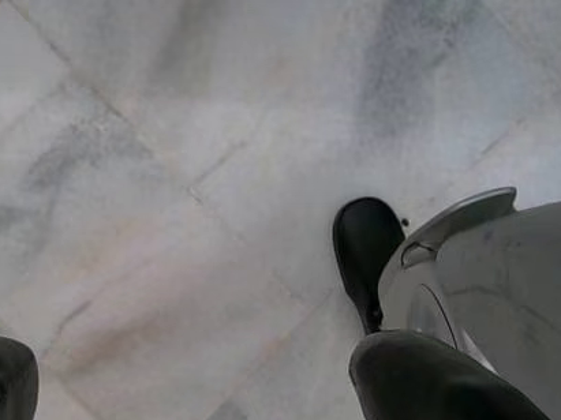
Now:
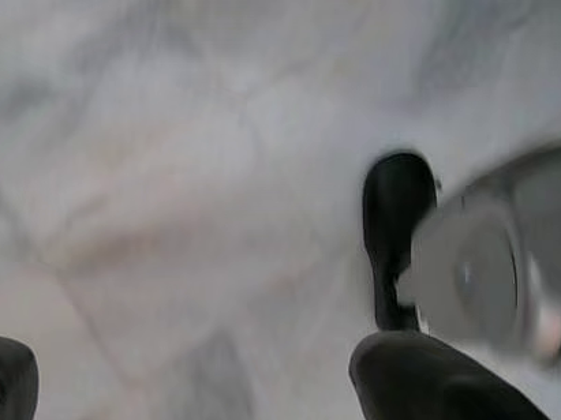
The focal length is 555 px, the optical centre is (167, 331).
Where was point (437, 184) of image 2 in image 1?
[401, 220]
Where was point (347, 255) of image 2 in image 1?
[330, 305]
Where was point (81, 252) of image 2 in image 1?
[77, 355]
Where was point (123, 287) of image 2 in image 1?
[124, 378]
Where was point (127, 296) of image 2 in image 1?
[130, 386]
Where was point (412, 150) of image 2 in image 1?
[369, 194]
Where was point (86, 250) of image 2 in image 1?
[82, 351]
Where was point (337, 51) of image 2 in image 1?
[275, 120]
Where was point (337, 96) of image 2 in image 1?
[285, 160]
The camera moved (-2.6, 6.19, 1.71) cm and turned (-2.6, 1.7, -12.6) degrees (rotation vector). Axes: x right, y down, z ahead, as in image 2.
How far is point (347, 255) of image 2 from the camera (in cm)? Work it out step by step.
Same point in image 1: (330, 305)
Lens distortion: small
With the camera's turn undone = (330, 305) rotated by (2.6, -1.7, 12.6) degrees = (317, 314)
Parallax in y = 314 − 255 = 59 px
Pixels from centre = 314 − 331 = -17 px
Depth = (focal length × move down − pixels from centre × move ahead) ÷ parallax = (555 × 6.19 − (-17) × 1.71) ÷ 59 = (3435.45 − (-29.07)) ÷ 59 = 3464.52 ÷ 59 = 58.7 cm
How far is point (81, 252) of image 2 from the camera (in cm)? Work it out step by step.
Same point in image 1: (77, 355)
Lens distortion: small
With the camera's turn undone = (77, 355) rotated by (2.6, -1.7, 12.6) degrees = (60, 308)
Parallax in y = 308 − 252 = 56 px
Pixels from centre = 308 − 331 = -23 px
Depth = (focal length × move down − pixels from centre × move ahead) ÷ parallax = (555 × 6.19 − (-23) × 1.71) ÷ 56 = (3435.45 − (-39.33)) ÷ 56 = 3474.78 ÷ 56 = 62.0 cm
